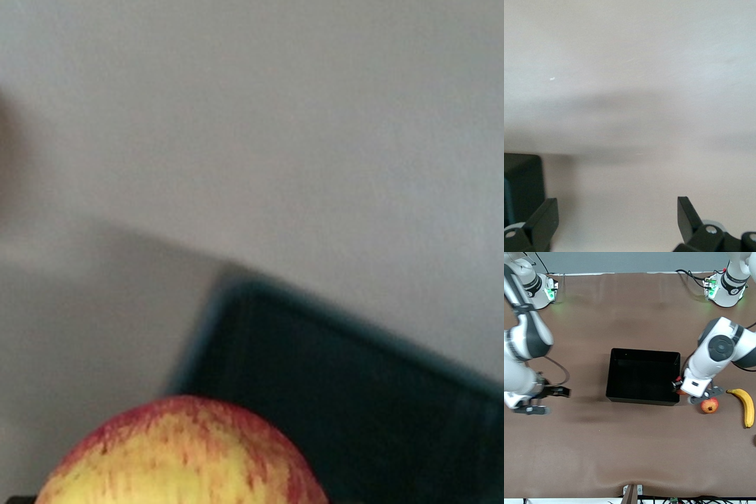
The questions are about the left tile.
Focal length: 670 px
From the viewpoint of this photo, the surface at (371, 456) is 13.1 in away.
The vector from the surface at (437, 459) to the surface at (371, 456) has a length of 1.3 in.
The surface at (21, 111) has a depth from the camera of 11.8 in.
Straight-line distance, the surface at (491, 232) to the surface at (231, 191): 4.9 in.
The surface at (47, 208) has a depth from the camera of 12.1 in.
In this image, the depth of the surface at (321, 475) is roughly 13.1 in.
